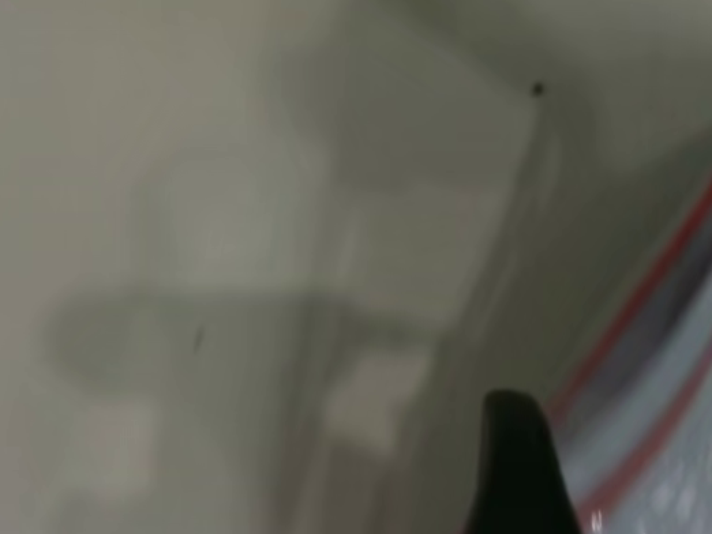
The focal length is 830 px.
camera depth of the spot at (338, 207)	283 mm
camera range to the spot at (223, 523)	268 mm
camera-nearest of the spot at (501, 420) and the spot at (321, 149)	The spot at (501, 420)
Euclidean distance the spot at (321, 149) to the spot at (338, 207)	21 mm
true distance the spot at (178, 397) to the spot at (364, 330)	64 mm
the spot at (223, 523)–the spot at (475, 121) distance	159 mm
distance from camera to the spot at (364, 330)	281 mm
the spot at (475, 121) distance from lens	293 mm
